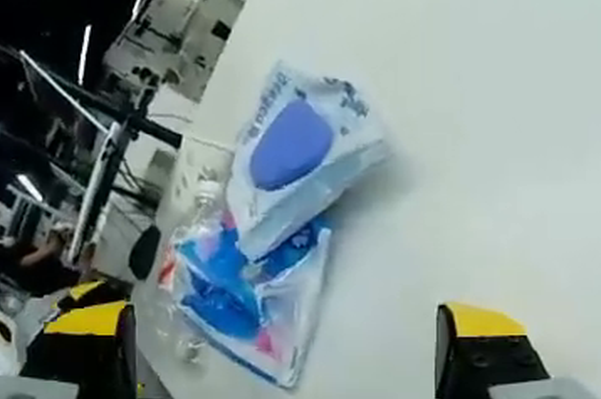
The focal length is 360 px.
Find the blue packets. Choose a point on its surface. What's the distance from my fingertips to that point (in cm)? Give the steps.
Where the fingertips would meet: at (306, 293), depth ≈ 12.8 cm
Blue packets: at (267, 220), depth ≈ 20.0 cm
Ahead = object depth - fingertip depth = 20.0 - 12.8 = 7.2 cm
Right of the fingertips ≈ -1.7 cm
Down from the fingertips ≈ -1.4 cm
Straight-line distance = √(ahead² + right² + down²) = √(7.2² + (-1.7)² + (-1.4)²) = 7.5 cm
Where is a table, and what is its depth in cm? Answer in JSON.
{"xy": [561, 94], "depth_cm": 12.0}
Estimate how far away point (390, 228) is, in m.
0.181
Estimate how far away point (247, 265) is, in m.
0.227
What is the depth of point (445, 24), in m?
0.209
